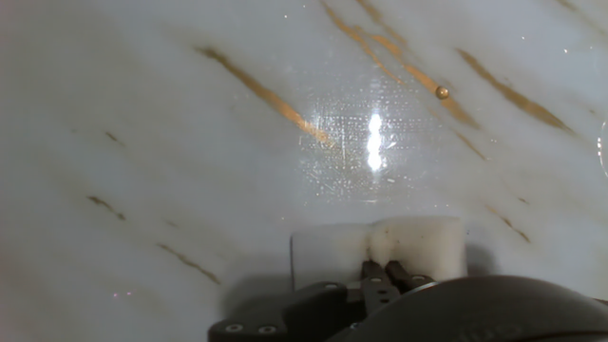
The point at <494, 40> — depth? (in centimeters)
23.2
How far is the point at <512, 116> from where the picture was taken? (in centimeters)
22.9
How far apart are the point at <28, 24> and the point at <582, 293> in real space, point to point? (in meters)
0.326
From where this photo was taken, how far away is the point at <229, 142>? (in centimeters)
22.9
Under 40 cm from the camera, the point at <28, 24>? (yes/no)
yes
